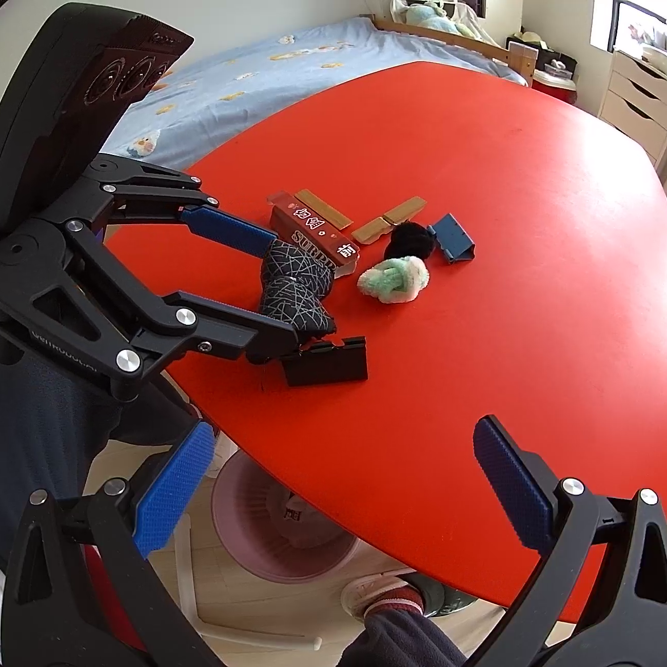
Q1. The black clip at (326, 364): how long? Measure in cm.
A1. 4.0 cm

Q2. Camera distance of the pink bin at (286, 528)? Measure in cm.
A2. 49.2 cm

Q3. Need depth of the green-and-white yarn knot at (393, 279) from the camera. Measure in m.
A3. 0.166 m

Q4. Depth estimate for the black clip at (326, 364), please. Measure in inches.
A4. 5.8 in

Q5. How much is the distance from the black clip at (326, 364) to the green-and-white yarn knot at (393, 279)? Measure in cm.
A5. 5.8 cm

